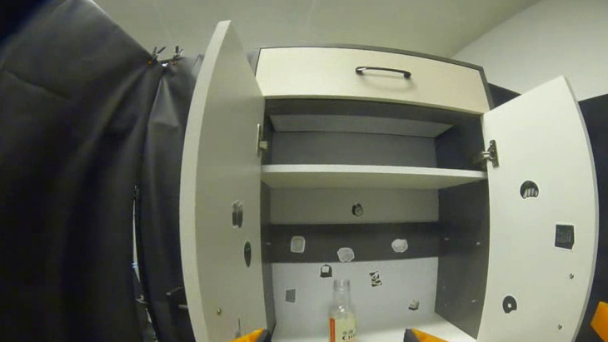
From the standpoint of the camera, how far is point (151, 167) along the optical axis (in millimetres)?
762

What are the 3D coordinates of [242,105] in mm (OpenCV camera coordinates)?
(-82, -102, 343)

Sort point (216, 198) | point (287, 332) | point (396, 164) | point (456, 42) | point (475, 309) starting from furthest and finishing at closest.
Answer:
1. point (456, 42)
2. point (396, 164)
3. point (287, 332)
4. point (475, 309)
5. point (216, 198)

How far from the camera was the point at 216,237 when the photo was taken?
0.232 m

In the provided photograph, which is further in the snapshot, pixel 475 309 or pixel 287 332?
pixel 287 332

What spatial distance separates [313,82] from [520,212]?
18.40 inches

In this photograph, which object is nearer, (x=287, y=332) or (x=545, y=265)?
(x=545, y=265)

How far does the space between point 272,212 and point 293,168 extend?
0.851ft

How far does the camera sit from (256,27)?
203.8cm

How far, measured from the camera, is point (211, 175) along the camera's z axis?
23.2 centimetres

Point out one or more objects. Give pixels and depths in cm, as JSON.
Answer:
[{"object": "cabinet", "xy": [372, 80], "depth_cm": 49.8}, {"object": "bottle", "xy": [343, 319], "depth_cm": 45.2}]

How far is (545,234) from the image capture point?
0.274m

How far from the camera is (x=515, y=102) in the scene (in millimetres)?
367

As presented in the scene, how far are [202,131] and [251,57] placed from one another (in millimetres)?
383

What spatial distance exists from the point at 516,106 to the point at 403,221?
46.9cm

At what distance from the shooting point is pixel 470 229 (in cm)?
51.8

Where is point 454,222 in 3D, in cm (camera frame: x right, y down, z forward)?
(38.6, 13.9, 59.5)

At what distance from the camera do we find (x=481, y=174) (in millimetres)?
470
